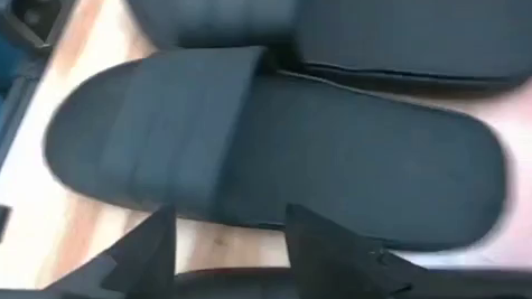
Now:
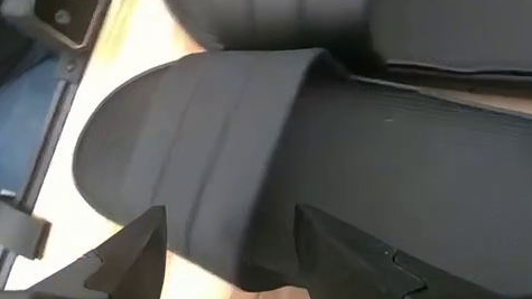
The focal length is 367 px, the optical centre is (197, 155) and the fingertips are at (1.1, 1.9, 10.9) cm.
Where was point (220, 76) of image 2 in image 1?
[183, 69]
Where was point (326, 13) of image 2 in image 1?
[265, 20]
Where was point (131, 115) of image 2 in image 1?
[100, 105]
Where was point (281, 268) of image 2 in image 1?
[236, 212]
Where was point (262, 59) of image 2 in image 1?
[219, 55]
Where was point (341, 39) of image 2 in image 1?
[276, 41]
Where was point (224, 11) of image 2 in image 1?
[184, 15]
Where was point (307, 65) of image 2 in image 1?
[256, 59]
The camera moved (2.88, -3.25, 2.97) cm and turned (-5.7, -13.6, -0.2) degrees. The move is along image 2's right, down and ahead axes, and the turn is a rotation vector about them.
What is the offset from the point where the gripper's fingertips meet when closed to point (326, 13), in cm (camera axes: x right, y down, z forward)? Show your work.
Match in image 1: (265, 20)
Lens distortion: small
Without the rotation = (265, 20) rotated by (5.7, 13.6, 0.2) degrees = (367, -36)
Parallax in y = -36 − 13 = -49 px
Pixels from centre = -36 − 155 = -191 px
Depth = (focal length × move down − pixels from centre × move ahead) / parallax = (367 × (-3.25) − (-191) × 2.97) / (-49) = (-1192.75 − (-567.27)) / (-49) = -625.48 / (-49) = 12.8 cm
Right of the camera = (x − centre x) × depth / focal length = (326 − 197) × 12.8 / 367 = 4.5 cm
Down from the camera = (y − centre y) × depth / focal length = (13 − 155) × 12.8 / 367 = -5.0 cm
Offset = (right, down, depth) − fingertips = (4.5, -5.0, 12.8) − (1.1, 1.9, 10.9) = (3.4, -6.9, 1.9) cm
Between the fingers? no
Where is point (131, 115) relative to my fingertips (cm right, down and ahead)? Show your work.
Match in image 1: (100, 105)
Lens distortion: small
Without the rotation = (100, 105) rotated by (5.7, 13.6, 0.2) degrees = (189, 69)
Parallax in x = 189 − 131 = 58 px
Pixels from centre = 189 − 197 = -8 px
Depth = (focal length × move right − pixels from centre × move ahead) / parallax = (367 × 2.88 − (-8) × 2.97) / 58 = (1056.96 − (-23.76)) / 58 = 1080.72 / 58 = 18.6 cm
Right of the camera = (x − centre x) × depth / focal length = (131 − 197) × 18.6 / 367 = -3.3 cm
Down from the camera = (y − centre y) × depth / focal length = (115 − 155) × 18.6 / 367 = -2.0 cm
Offset = (right, down, depth) − fingertips = (-3.3, -2.0, 18.6) − (1.1, 1.9, 10.9) = (-4.4, -3.9, 7.7) cm
Between the fingers? no
